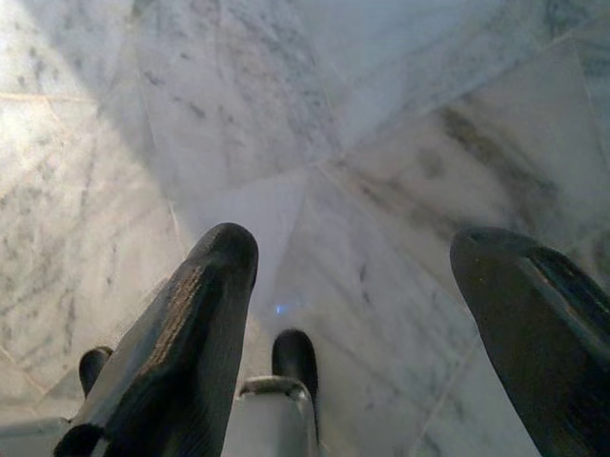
If I'm looking through this camera, how far away is the point at (x=120, y=270), in cm? Number only. 66.1
the depth at the point at (x=44, y=115), in cm? Number only. 69.5
Say the depth of the point at (x=489, y=203). Use cm. Number only. 65.4
what depth is the point at (x=220, y=78) at
Use cm. Number only. 68.8
Please give distance of the point at (x=44, y=115) from the point at (x=274, y=119). Use cm. Number only. 42.1
